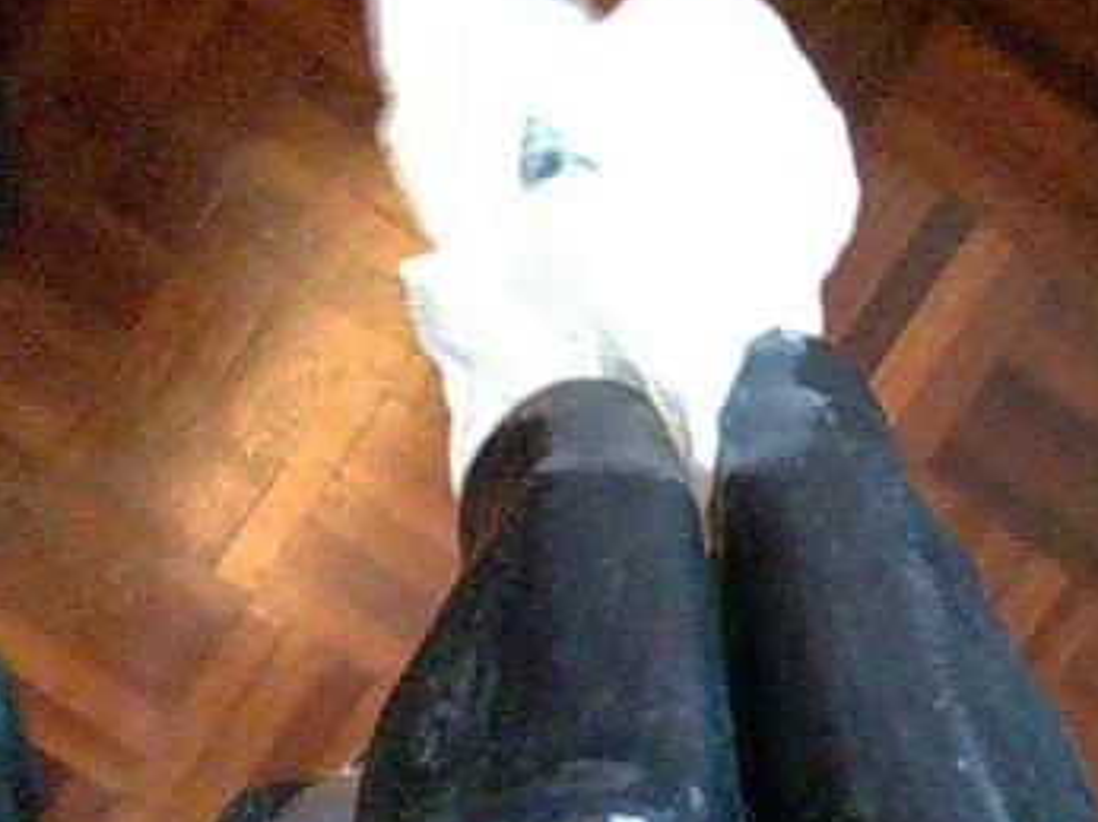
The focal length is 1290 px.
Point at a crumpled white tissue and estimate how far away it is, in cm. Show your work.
Location: (588, 138)
Edge pixels: (413, 215), (854, 166)
Apparent size = √((854 - 413)² + (215 - 166)²) = 444 px
True size ≈ 3.6 cm
Depth = focal length · true size / apparent size = 1290 · 3.6 / 444 = 10.5 cm
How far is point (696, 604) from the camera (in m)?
0.06
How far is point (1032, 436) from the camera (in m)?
0.71
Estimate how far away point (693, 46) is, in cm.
10.1
